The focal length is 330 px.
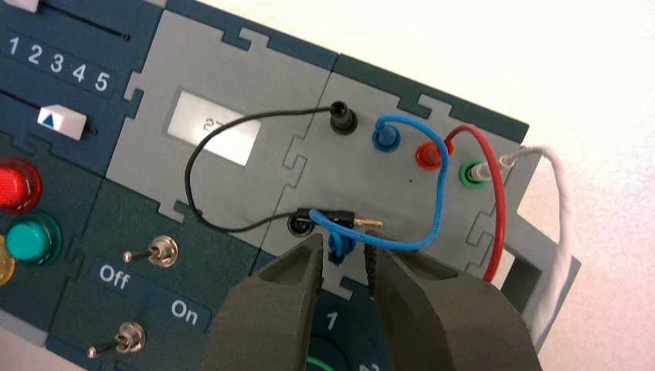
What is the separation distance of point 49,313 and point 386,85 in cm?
23.3

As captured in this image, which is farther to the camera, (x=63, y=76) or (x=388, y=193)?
(x=63, y=76)

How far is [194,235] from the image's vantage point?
180 mm

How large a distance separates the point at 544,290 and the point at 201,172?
7.28 inches

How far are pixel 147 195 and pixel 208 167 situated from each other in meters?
0.04

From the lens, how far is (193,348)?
181mm

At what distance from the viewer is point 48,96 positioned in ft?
0.62

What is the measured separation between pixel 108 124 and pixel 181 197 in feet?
0.20

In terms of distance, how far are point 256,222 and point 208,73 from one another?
0.09m

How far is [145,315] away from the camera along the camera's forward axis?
184 mm

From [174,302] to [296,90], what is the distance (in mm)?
135

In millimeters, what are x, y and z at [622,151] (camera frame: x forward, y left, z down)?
(172, -156, -17)

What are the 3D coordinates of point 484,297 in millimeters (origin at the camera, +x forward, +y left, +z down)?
(80, -39, 28)

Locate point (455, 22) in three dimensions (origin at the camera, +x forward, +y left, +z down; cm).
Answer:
(18.1, -7.2, -9.0)

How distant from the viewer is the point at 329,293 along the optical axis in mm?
171

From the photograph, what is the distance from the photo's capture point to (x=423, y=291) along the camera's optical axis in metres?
0.08

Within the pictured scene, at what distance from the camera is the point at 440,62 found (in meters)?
0.18

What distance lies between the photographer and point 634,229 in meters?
0.17

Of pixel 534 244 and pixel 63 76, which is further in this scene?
pixel 63 76

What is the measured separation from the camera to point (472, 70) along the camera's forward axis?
0.587 feet
